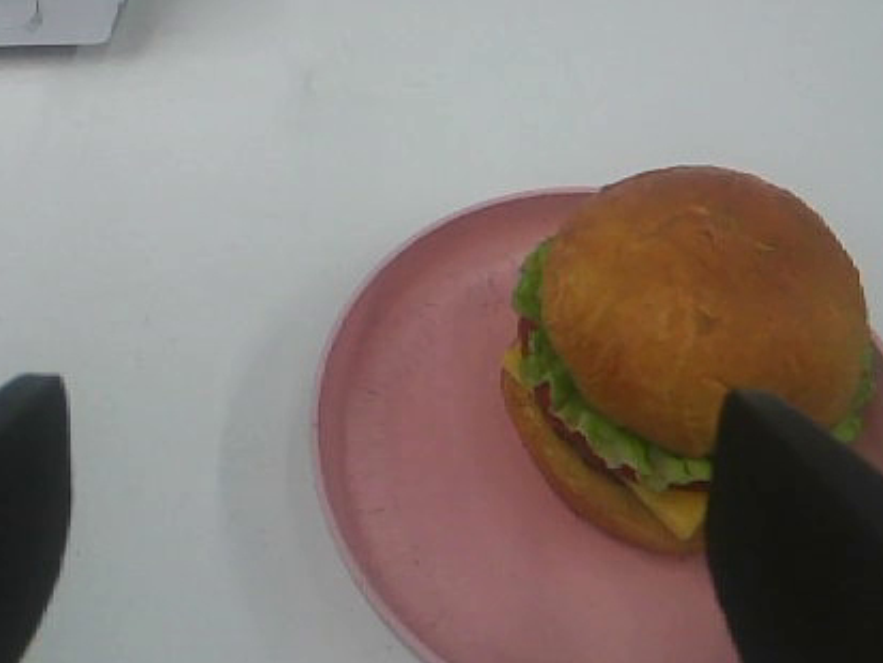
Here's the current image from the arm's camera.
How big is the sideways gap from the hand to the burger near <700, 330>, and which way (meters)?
0.089 right
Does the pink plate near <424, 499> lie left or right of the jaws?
right
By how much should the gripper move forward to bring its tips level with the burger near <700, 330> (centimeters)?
16.9
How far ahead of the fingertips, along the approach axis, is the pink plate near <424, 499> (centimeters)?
20.4
